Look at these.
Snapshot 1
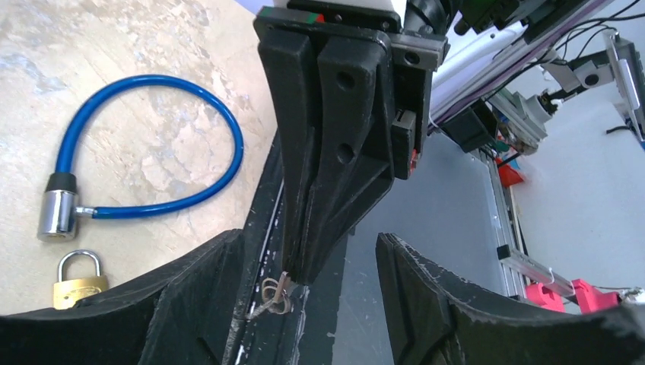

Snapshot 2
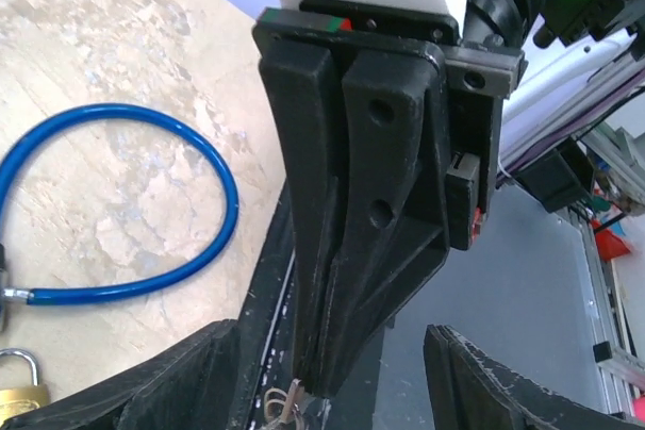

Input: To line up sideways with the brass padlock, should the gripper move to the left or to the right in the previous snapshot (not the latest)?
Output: left
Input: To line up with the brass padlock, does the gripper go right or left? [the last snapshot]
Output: left
